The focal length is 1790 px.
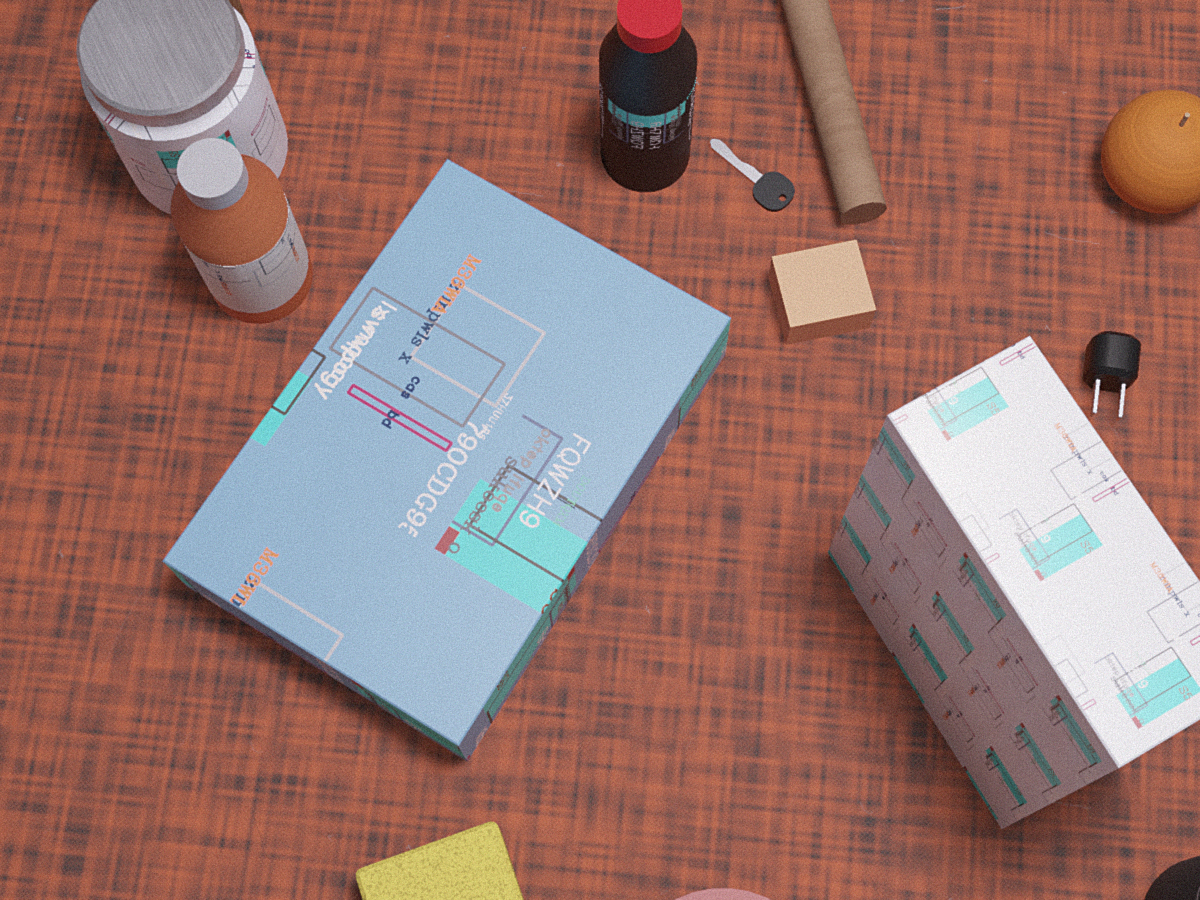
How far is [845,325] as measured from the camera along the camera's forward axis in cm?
91.1

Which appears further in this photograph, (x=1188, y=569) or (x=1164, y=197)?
(x=1164, y=197)

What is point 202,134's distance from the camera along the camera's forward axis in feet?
2.812

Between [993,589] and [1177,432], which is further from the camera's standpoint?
[1177,432]

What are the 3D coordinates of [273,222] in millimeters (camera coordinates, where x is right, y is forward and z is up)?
(-154, 847, 107)

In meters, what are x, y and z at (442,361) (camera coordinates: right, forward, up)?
(-0.076, 0.864, 0.043)

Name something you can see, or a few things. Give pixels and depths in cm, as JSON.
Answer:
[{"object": "plug", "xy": [1111, 365], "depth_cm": 88.5}, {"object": "key", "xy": [763, 184], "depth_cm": 94.5}]

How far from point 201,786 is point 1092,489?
0.440 meters

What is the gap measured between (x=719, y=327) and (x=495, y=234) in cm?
12.0

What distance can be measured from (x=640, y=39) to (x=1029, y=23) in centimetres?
27.1

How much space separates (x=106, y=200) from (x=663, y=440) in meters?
0.326

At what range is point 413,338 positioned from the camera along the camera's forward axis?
2.847ft

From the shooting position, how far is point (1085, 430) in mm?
684

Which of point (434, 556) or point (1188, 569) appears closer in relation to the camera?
point (1188, 569)

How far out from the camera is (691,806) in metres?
0.849

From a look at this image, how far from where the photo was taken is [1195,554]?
0.884 meters

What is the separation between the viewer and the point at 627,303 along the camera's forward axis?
87.2cm

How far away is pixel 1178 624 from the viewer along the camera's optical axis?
2.168ft
